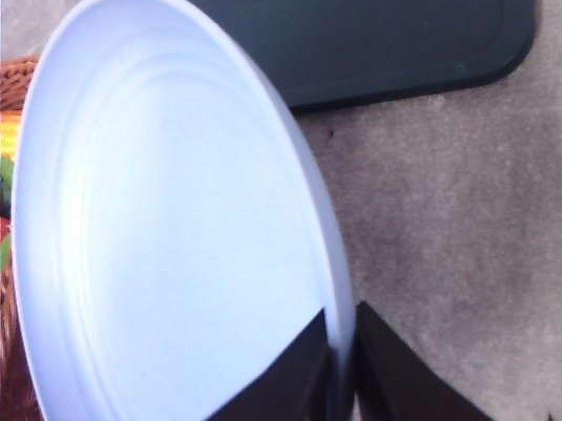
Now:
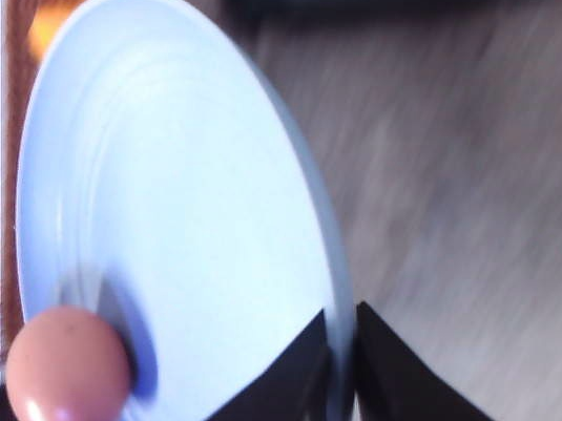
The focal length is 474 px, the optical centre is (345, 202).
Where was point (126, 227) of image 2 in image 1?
[19, 257]
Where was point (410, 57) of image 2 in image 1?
hidden
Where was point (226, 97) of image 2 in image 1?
[128, 126]
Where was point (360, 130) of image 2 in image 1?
hidden
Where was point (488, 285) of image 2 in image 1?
hidden
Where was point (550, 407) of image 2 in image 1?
hidden
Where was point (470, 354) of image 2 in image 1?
hidden
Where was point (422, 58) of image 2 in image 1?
hidden
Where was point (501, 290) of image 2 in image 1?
hidden
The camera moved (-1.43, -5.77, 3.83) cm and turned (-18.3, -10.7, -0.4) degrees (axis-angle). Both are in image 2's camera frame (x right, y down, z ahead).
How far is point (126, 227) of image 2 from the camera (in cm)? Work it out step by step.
Same point in image 1: (19, 257)
Lens distortion: small
Corrected for the turn = (19, 257) rotated by (18.3, 10.7, 0.4) degrees = (133, 104)
Shift in y = 104 - 227 = -123 px
Pixels from centre = 104 - 202 = -98 px
Depth = (focal length × move down - pixels from centre × move ahead) / shift = (474 × (-5.77) - (-98) × 3.83) / (-123) = (-2734.98 - (-375.34)) / (-123) = -2359.64 / (-123) = 19.2 cm
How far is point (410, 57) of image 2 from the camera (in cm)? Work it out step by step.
Same point in image 1: hidden, so can't triangulate
Depth by eye ≈ 20.6 cm
